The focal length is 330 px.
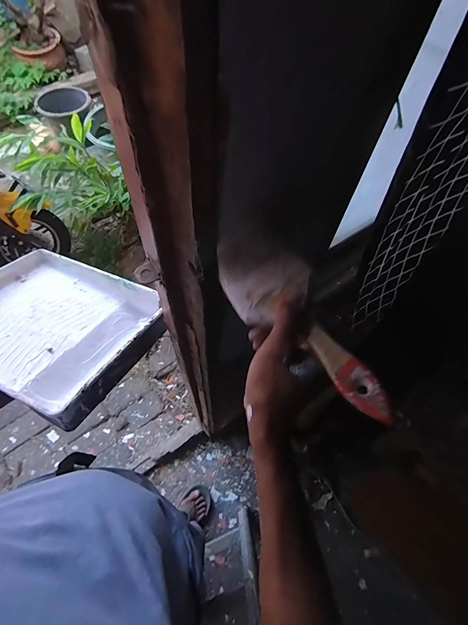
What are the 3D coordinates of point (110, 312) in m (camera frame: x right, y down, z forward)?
(-0.244, -0.001, 0.644)

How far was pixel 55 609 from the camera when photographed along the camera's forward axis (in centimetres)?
22.6

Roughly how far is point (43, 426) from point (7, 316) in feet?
3.419

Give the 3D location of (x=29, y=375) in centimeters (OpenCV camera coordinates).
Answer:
(-32.7, 10.1, 52.3)

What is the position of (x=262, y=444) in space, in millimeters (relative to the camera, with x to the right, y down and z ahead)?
(22, 102, 253)

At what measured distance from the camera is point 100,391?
0.512 metres

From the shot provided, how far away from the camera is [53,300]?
64.8 centimetres

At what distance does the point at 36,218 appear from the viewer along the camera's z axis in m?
1.663

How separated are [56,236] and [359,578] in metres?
2.073

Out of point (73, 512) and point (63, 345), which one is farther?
point (63, 345)

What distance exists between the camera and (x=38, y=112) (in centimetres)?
227.2

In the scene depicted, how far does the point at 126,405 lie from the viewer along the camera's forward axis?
1483 mm

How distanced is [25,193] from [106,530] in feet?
5.403

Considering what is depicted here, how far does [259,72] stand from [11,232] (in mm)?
1790

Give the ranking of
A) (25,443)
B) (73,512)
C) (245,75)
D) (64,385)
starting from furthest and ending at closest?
(25,443) > (64,385) > (73,512) > (245,75)

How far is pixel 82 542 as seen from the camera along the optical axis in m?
0.295

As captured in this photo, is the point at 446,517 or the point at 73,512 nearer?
the point at 73,512

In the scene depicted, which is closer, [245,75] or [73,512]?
[245,75]

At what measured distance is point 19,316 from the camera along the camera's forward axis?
60.9 centimetres

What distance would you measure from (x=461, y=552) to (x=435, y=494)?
0.530 feet

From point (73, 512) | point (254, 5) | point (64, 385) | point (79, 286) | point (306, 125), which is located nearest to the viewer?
point (254, 5)

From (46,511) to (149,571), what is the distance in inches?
4.48

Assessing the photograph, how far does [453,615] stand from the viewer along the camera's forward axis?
80.4 cm
